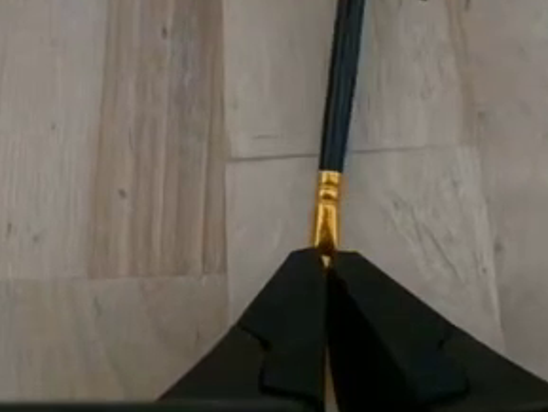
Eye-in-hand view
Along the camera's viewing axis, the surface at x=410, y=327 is three inches out.
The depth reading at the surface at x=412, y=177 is five inches.
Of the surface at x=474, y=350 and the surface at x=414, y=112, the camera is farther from the surface at x=414, y=112.
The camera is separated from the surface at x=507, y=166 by five inches.
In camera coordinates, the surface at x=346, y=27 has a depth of five inches.
